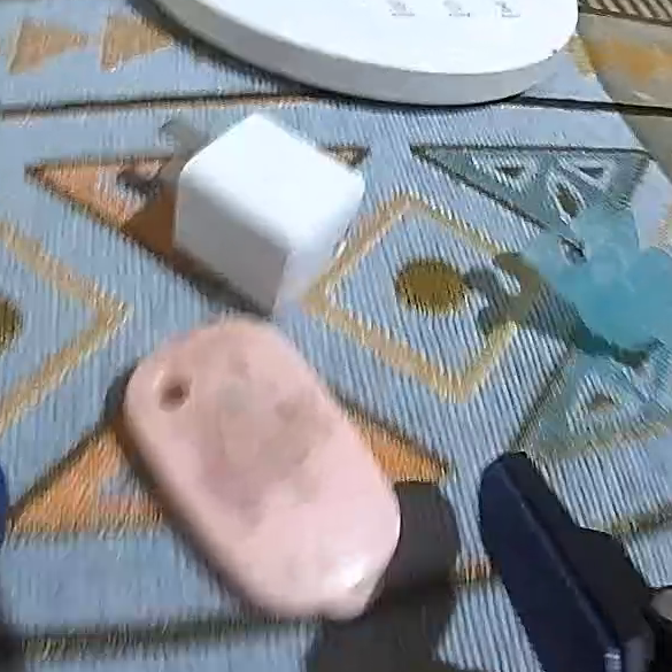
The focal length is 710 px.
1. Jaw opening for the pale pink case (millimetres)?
34mm
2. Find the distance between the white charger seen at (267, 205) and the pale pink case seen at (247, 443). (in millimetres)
44mm
